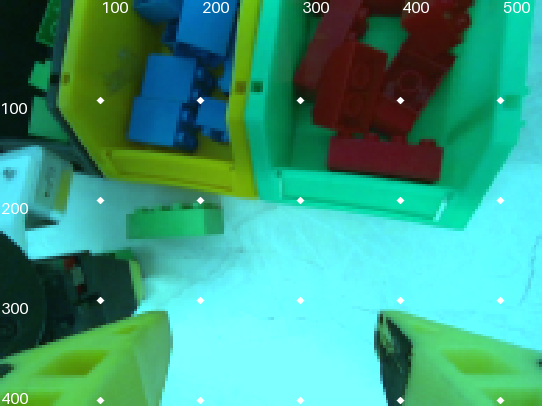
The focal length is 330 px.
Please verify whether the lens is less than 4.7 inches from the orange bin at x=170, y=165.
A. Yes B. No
B.
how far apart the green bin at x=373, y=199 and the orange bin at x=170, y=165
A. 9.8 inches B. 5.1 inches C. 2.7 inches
B.
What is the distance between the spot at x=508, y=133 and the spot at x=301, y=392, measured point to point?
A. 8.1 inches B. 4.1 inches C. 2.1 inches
A.
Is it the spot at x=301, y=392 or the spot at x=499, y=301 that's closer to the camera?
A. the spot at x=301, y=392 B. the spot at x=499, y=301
B.
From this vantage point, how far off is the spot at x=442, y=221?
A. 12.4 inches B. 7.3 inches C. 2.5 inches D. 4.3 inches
B.
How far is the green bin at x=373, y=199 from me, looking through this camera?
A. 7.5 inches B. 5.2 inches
A.
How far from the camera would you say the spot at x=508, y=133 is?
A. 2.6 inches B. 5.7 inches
B.
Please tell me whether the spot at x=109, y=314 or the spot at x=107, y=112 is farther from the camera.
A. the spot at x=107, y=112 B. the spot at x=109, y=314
A.
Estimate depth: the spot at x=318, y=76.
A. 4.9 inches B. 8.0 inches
B.
